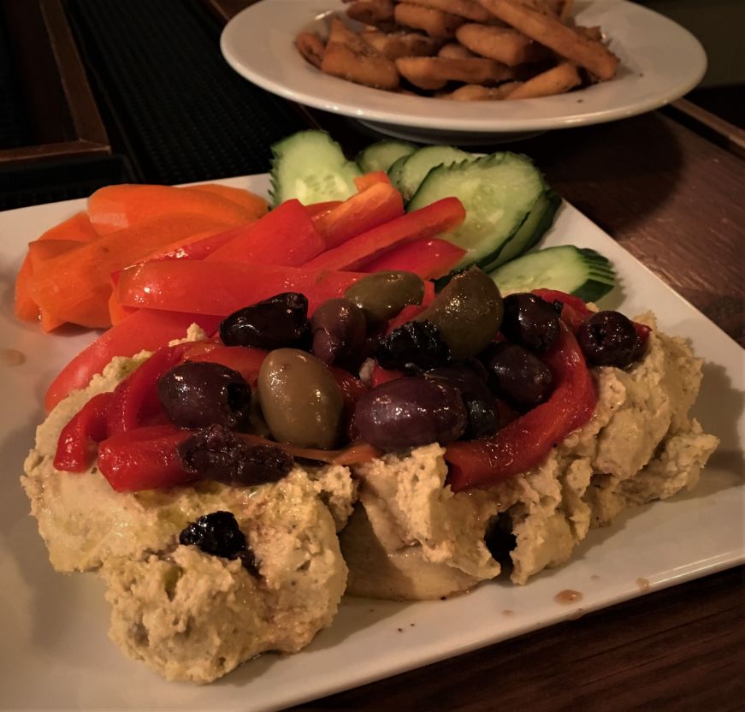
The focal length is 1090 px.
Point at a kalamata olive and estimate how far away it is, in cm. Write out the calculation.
Location: (233, 458)
Edges: (177, 448), (292, 468)
Span in the image = sqrt((292 - 177)^2 + (468 - 448)^2) = 117 px
Actual span ≈ 2.6 cm
Depth = focal length * actual span / span in the image = 1090 * 2.6 / 117 = 24.2 cm
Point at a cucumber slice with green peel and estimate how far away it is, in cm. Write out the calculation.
Location: (485, 200)
Edges: (406, 209), (541, 176)
Span in the image = sqrt((541 - 406)^2 + (209 - 176)^2) = 139 px
Actual span ≈ 4.7 cm
Depth = focal length * actual span / span in the image = 1090 * 4.7 / 139 = 36.9 cm
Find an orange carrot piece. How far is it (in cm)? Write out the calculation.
Location: (98, 261)
Edges: (38, 304), (211, 218)
Span in the image = sqrt((211 - 38)^2 + (304 - 218)^2) = 193 px
Actual span ≈ 5.8 cm
Depth = focal length * actual span / span in the image = 1090 * 5.8 / 193 = 32.8 cm
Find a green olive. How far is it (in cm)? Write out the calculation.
Location: (300, 399)
Edges: (274, 350), (327, 448)
Span in the image = sqrt((327 - 274)^2 + (448 - 350)^2) = 111 px
Actual span ≈ 2.6 cm
Depth = focal length * actual span / span in the image = 1090 * 2.6 / 111 = 25.5 cm
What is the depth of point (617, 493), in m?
0.27
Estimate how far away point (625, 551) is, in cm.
26.1
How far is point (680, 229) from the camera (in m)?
0.40
